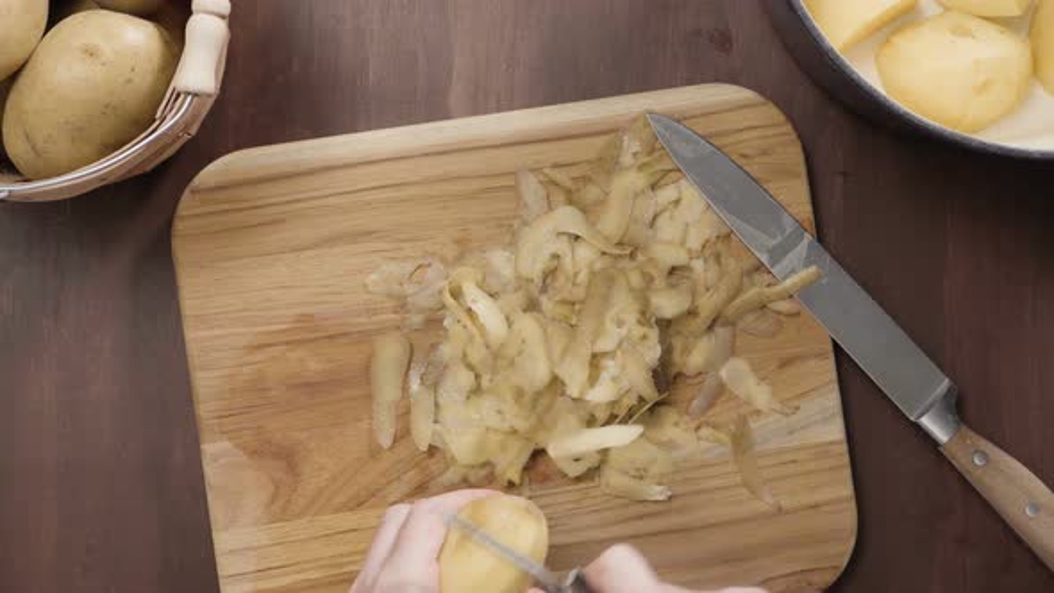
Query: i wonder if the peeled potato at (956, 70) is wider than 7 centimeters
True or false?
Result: false
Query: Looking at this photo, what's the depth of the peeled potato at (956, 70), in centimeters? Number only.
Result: 68.1
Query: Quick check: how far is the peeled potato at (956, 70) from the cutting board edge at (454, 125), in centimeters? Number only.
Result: 24.8
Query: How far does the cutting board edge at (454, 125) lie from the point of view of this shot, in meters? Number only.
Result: 0.766
